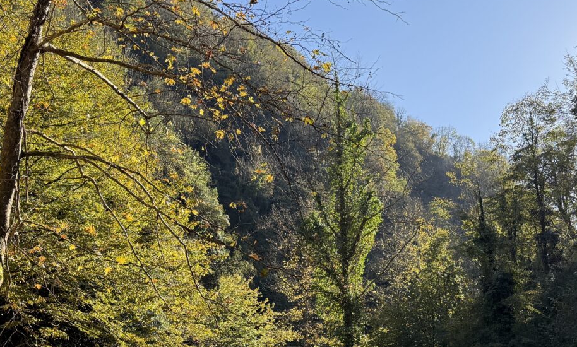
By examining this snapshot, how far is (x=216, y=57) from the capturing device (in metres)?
6.18

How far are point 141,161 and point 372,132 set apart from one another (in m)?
19.0

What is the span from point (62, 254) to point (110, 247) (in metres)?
1.73

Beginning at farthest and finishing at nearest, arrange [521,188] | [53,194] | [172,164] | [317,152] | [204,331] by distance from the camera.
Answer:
[521,188] > [172,164] > [204,331] > [53,194] > [317,152]

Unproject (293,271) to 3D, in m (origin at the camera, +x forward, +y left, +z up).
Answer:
(5.48, -0.05, -0.91)

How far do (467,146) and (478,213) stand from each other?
44.5m

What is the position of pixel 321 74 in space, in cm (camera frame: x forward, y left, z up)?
(528, -30, 85)

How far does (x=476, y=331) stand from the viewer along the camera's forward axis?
66.0 ft

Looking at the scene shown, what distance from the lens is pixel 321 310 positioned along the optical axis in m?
26.9

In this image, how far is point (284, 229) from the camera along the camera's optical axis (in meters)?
32.8

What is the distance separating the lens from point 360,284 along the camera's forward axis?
26.1m

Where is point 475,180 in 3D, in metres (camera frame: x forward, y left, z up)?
(37.27, -12.08, -0.39)

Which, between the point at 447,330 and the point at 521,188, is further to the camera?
the point at 521,188

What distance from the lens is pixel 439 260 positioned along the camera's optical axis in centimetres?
2622

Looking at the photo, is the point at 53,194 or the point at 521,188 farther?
the point at 521,188

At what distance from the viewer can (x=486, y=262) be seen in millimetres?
21197

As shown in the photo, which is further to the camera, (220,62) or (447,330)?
(447,330)

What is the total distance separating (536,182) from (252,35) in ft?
93.1

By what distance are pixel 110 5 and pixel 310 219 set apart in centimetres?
2039

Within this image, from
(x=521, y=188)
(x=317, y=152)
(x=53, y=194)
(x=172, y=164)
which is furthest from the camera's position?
(x=521, y=188)

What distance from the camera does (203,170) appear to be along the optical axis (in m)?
31.2

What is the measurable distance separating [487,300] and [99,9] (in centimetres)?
1731

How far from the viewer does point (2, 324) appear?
15.4 meters
